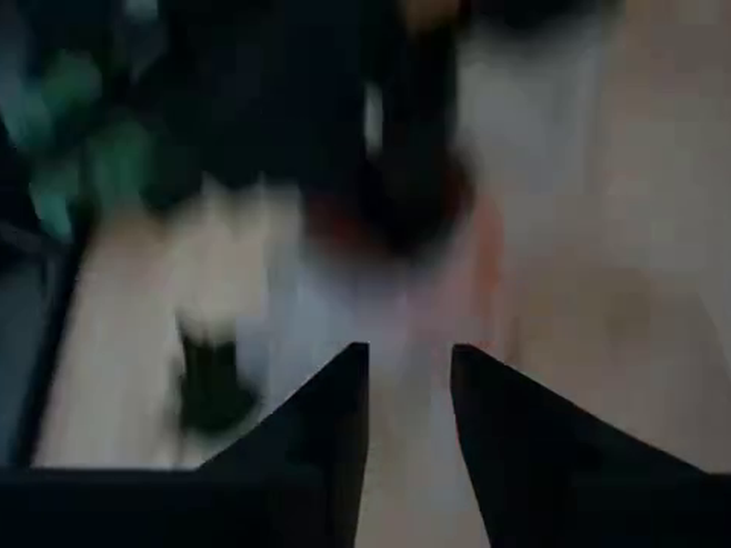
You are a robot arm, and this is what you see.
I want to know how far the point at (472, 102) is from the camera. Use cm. 34.7
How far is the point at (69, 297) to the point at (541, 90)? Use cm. 53.0
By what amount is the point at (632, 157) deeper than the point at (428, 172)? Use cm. 8.2
